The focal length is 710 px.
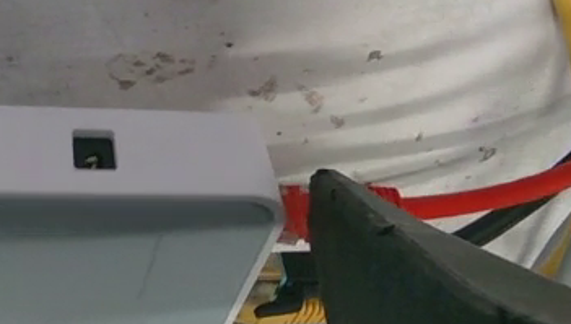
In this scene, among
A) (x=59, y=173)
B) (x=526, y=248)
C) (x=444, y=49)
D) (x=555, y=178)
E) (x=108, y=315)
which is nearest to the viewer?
(x=59, y=173)

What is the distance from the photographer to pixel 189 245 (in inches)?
5.86

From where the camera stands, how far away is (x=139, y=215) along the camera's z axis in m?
0.14

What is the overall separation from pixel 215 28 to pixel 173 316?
7.1 centimetres

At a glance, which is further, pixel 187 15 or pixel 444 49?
pixel 444 49

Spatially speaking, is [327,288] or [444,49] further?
[444,49]

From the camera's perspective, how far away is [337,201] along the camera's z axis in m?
0.13

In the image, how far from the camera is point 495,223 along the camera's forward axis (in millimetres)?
268

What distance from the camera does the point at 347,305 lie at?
12.9cm

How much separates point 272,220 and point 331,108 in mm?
67

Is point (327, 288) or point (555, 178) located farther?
point (555, 178)

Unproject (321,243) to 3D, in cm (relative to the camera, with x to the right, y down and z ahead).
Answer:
(0.6, 1.6, 14.7)

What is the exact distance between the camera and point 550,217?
11.74 inches

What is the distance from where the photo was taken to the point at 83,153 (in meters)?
0.13

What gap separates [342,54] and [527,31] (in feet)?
0.20

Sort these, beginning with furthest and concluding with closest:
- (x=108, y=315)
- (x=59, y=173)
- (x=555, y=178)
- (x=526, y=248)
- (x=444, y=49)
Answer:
(x=526, y=248), (x=444, y=49), (x=555, y=178), (x=108, y=315), (x=59, y=173)

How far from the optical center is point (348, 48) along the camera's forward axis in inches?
7.74

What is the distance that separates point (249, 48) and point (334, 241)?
64 millimetres

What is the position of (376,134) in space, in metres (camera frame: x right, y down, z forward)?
(0.026, -0.009, 0.224)

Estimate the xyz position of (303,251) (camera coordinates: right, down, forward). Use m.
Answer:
(0.004, 0.023, 0.194)

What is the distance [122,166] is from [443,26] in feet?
0.36

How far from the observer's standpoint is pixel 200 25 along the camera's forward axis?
6.71 inches

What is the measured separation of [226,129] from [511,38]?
11.0 cm
